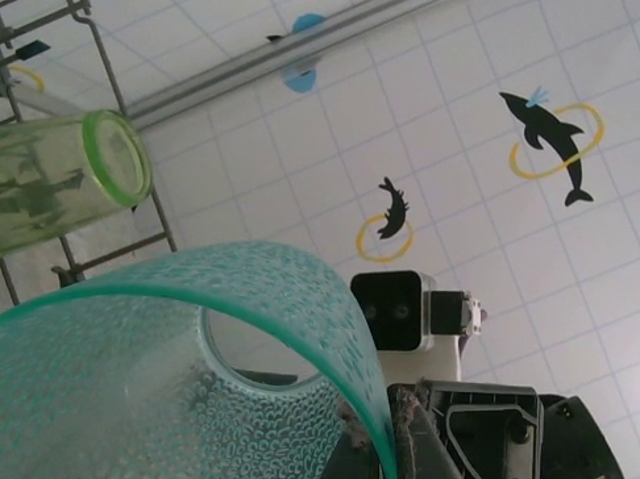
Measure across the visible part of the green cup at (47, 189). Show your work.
Actual size ≈ 6.8 cm
Edges: (32, 120), (58, 235)
Size in the image = √((58 − 32)² + (235 − 120)²) = 118 px
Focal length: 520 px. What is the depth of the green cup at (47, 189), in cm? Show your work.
Depth = focal length × actual size ÷ size in the image = 520 × 6.8 ÷ 118 = 30.0 cm
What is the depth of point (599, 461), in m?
0.26
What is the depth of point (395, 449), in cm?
7.8
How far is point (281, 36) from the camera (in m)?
0.70
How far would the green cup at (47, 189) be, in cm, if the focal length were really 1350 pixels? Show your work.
Depth = focal length × actual size ÷ size in the image = 1350 × 6.8 ÷ 118 = 77.8 cm
